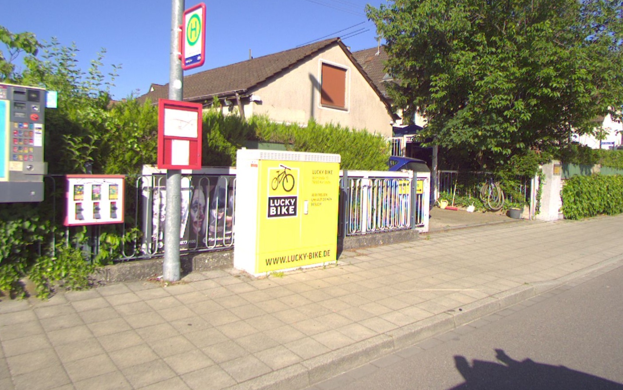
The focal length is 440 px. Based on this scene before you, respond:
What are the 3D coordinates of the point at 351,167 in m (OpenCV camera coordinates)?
(0.70, -0.47, 7.75)

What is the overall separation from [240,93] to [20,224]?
8.20 metres

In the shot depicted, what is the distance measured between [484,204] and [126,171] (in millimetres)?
11476

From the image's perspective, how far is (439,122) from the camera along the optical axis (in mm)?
13618

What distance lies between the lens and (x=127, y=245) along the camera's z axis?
5.21 m

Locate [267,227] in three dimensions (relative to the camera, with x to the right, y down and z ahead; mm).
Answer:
(-552, 389, 5498)

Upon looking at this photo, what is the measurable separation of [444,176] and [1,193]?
13309mm

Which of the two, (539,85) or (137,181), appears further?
(539,85)

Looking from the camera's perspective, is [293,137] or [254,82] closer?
[293,137]

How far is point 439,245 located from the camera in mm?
7987

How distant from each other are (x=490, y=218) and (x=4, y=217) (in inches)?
432

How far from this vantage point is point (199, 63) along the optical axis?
460 cm

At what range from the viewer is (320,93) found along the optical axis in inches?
539

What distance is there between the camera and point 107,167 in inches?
196

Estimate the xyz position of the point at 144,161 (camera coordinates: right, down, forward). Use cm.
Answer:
(-203, -40, 533)

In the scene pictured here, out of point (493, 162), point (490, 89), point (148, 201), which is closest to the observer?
point (148, 201)

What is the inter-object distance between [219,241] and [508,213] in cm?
1019

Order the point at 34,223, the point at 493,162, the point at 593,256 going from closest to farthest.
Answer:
the point at 34,223
the point at 593,256
the point at 493,162

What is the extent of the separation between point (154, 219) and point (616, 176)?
1640 cm

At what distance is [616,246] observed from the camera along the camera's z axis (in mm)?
9364

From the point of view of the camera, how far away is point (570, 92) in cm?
1171

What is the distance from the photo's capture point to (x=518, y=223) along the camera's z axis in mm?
11254

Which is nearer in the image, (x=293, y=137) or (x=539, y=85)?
(x=293, y=137)
